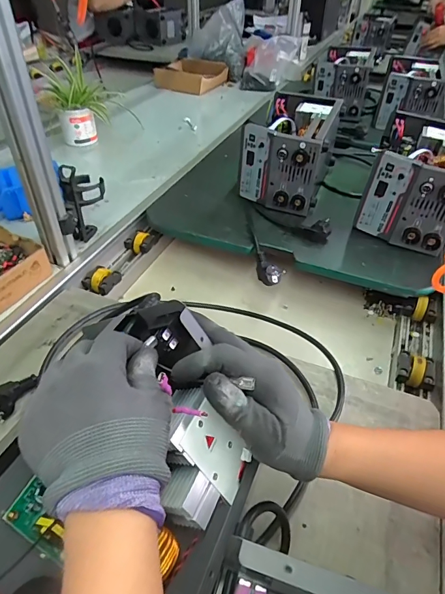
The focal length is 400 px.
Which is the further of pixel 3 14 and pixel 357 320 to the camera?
pixel 357 320

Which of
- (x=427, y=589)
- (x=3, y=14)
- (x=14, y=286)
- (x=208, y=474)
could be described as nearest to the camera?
(x=208, y=474)

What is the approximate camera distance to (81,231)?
0.76 meters

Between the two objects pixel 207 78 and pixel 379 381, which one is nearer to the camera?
pixel 379 381

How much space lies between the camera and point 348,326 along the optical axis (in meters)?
0.73

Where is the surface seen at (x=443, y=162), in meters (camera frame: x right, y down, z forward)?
(0.423, -0.257, 0.769)

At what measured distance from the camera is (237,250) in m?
0.77

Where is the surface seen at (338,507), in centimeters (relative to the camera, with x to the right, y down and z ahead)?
(12.4, 22.4, 42.8)

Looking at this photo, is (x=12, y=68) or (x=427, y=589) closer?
(x=427, y=589)

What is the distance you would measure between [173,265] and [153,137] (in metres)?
0.58

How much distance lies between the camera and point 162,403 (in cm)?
27.3

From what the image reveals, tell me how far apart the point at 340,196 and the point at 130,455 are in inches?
32.69

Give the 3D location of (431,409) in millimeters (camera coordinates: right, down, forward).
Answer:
(268, 144, 514)

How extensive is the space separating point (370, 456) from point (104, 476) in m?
0.22

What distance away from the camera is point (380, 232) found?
77.5 cm

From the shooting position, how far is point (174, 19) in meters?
2.17

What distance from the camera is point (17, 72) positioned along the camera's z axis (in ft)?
1.70

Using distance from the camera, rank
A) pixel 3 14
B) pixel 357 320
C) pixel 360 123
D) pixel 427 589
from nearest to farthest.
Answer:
pixel 427 589 < pixel 3 14 < pixel 357 320 < pixel 360 123

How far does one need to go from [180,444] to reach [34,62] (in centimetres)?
206.9

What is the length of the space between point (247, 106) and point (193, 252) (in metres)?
0.79

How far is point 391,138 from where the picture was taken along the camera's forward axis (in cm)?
86.8

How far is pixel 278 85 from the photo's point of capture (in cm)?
158.7

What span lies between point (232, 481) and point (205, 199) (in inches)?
25.96
